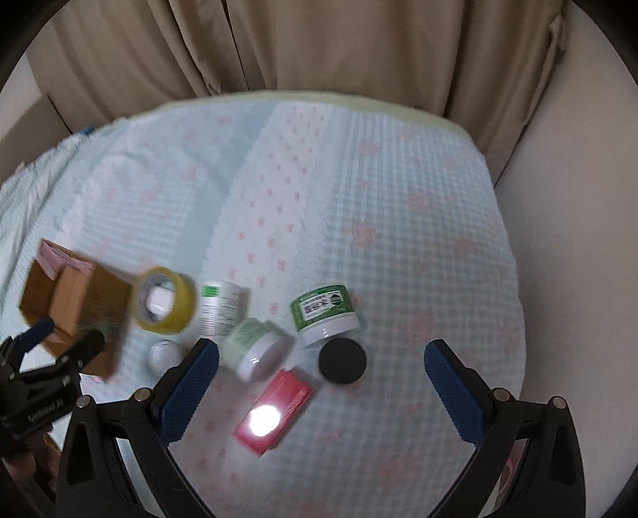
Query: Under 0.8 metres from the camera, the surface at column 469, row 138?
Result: yes
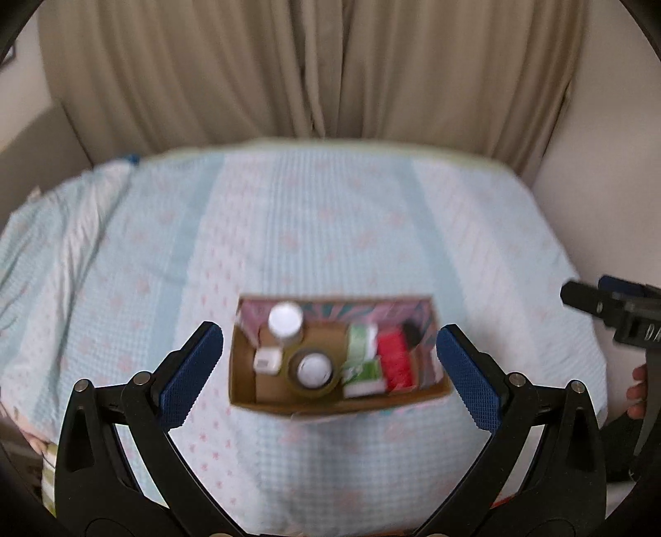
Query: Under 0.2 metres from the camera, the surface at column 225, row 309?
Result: no
